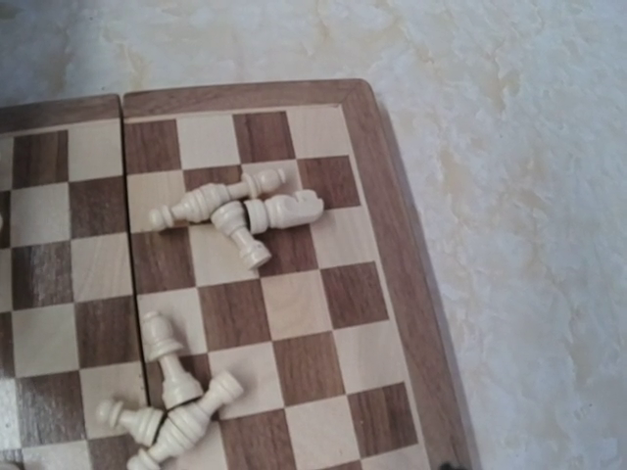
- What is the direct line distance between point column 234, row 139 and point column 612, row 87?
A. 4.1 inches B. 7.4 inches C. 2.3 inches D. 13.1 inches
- D
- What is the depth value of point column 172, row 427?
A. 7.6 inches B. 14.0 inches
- A
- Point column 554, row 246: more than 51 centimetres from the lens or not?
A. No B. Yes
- A
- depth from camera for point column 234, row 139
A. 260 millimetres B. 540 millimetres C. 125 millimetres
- A
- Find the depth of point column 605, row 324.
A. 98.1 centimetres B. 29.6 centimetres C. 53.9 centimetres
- B
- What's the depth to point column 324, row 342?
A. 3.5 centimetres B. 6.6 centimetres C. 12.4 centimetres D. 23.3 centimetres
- D
